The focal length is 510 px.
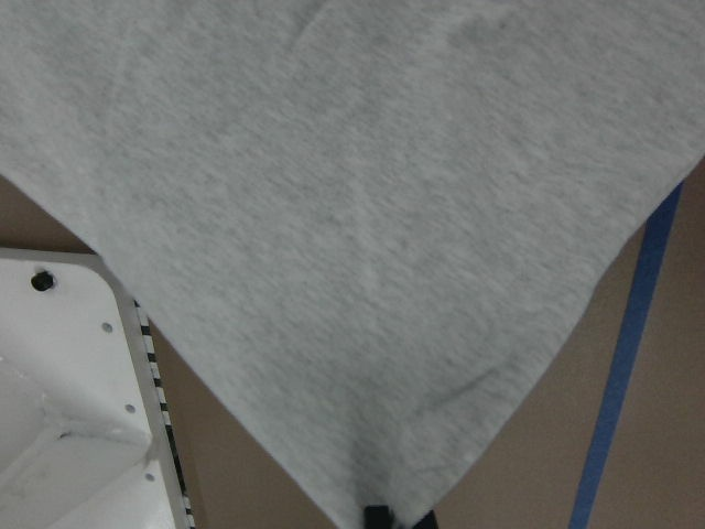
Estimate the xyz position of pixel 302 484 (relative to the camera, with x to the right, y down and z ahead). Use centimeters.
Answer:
(-1.8, 7.8, 17.9)

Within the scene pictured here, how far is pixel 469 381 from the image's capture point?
0.587 feet

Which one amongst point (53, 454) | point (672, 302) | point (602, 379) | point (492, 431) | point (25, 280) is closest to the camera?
point (492, 431)

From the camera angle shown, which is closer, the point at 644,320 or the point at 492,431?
the point at 492,431

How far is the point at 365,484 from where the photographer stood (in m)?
0.173

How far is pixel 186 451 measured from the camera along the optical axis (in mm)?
330

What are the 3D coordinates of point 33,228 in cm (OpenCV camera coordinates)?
(-17.4, -1.9, 27.5)

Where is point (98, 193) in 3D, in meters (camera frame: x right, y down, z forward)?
(-0.103, -0.028, 0.206)

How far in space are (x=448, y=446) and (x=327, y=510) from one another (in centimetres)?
4.7

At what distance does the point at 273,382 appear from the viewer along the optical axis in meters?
0.188

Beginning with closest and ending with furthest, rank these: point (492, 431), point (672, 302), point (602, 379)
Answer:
1. point (492, 431)
2. point (672, 302)
3. point (602, 379)

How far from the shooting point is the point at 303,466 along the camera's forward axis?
0.590ft

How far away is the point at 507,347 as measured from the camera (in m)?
0.180

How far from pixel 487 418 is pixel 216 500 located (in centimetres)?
24.6

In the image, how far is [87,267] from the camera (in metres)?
0.276

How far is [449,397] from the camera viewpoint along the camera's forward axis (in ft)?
0.584

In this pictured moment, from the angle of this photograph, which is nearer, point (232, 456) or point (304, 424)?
point (304, 424)

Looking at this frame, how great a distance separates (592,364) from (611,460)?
63 millimetres

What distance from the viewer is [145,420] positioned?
1.043 feet

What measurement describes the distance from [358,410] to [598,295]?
0.414ft

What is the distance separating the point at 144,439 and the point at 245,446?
6.6 centimetres

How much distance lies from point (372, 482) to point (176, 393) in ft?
0.582

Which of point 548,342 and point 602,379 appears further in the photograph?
point 602,379
